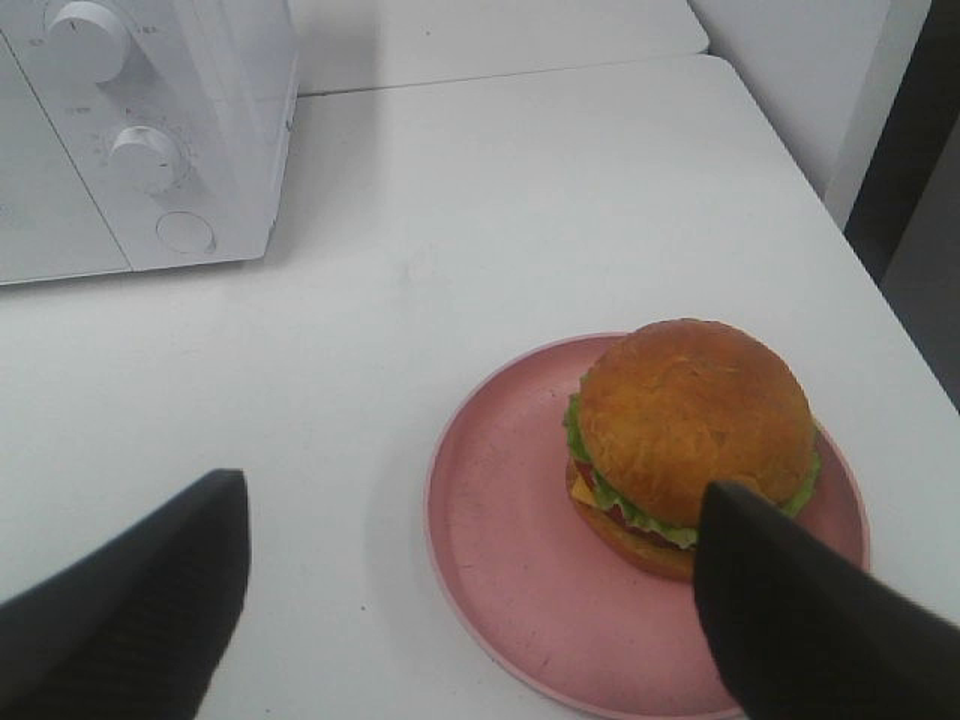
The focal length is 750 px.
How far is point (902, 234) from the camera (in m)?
1.211
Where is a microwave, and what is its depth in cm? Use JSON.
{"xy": [147, 108], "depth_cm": 43.4}
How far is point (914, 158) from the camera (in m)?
1.095
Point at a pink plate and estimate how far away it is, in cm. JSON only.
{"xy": [605, 636], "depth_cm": 34.4}
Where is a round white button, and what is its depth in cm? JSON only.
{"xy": [144, 156], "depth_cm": 44.1}
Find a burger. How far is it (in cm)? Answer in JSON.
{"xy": [687, 404], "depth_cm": 31.0}
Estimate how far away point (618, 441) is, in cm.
31.8
